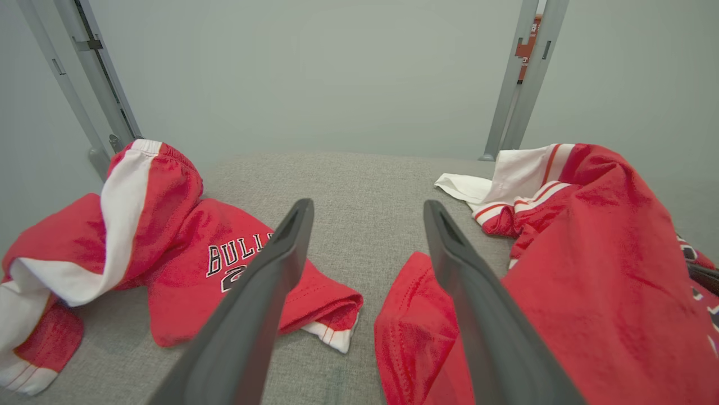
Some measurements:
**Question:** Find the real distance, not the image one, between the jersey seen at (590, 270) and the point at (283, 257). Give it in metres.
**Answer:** 0.159 m

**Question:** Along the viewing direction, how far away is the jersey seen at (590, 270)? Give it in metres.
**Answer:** Approximately 0.141 m.

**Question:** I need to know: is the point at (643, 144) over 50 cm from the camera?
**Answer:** Yes

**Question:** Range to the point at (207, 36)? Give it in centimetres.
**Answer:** Approximately 62.3 cm.

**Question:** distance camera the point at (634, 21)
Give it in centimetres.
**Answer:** Looks like 48.3 cm.

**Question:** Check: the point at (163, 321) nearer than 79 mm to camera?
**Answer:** No

